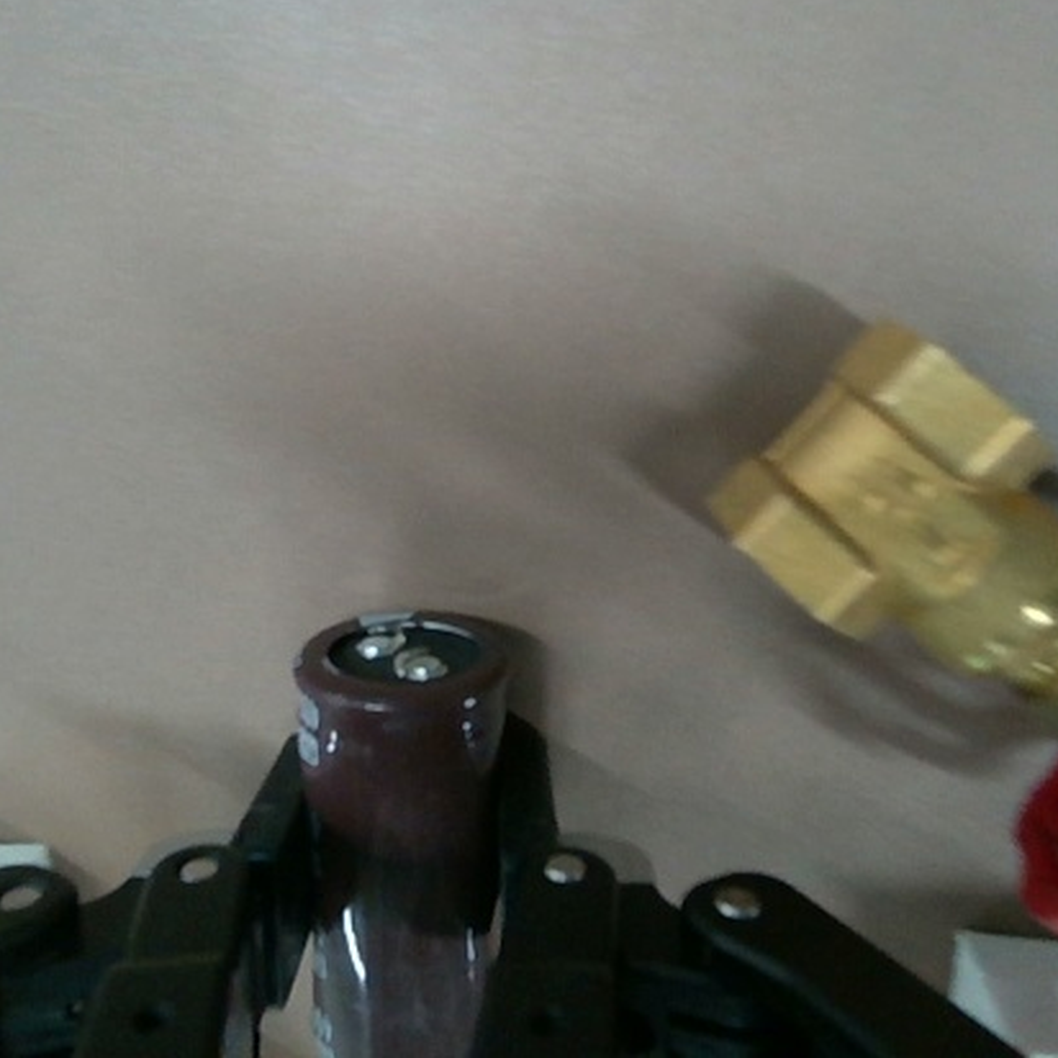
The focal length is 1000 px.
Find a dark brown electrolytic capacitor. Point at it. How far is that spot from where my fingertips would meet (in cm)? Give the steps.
Where the fingertips would meet: at (410, 828), depth ≈ 16.4 cm
Dark brown electrolytic capacitor: at (394, 753), depth ≈ 12.7 cm
Ahead = object depth - fingertip depth = 12.7 - 16.4 = -3.7 cm
Right of the fingertips ≈ 0.0 cm
Down from the fingertips ≈ -2.4 cm
Distance = √(ahead² + right² + down²) = √((-3.7)² + 0.0² + (-2.4)²) = 4.4 cm
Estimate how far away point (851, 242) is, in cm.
13.5
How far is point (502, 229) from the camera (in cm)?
14.0
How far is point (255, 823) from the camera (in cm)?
13.2
